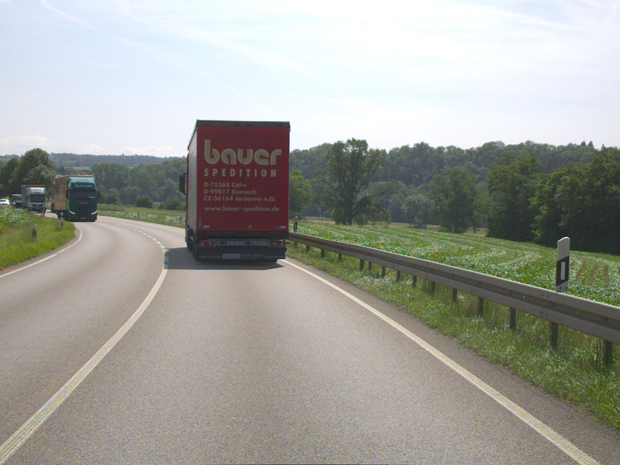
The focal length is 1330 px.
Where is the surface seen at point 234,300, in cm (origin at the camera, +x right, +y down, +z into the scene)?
(-125, 111, 2195)

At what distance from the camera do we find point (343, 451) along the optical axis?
8.47 meters

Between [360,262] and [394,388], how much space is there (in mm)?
22236

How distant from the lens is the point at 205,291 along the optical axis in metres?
24.0

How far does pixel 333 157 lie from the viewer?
116 ft

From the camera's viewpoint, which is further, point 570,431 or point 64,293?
point 64,293

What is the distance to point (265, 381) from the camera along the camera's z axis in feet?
38.7

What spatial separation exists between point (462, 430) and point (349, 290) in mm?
16096

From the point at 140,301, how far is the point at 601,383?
39.5ft

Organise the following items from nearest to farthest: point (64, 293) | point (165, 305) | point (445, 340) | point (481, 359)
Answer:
1. point (481, 359)
2. point (445, 340)
3. point (165, 305)
4. point (64, 293)

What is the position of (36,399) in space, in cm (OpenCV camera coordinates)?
(-218, 132, 1059)

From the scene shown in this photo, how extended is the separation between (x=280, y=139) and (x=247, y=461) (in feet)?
90.6

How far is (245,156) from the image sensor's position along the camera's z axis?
35.3 m

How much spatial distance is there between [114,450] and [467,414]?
294 centimetres

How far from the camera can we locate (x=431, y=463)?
318 inches

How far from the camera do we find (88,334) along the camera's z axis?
52.7ft

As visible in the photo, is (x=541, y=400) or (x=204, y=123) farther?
(x=204, y=123)

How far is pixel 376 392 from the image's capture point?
36.8 feet

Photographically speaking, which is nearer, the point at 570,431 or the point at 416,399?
the point at 570,431

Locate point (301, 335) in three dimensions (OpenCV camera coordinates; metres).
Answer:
(-0.10, 1.24, 16.03)

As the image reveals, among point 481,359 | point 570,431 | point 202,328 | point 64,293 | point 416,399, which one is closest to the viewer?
point 570,431

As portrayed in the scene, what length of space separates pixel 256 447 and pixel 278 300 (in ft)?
44.6

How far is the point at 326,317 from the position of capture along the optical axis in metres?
18.8
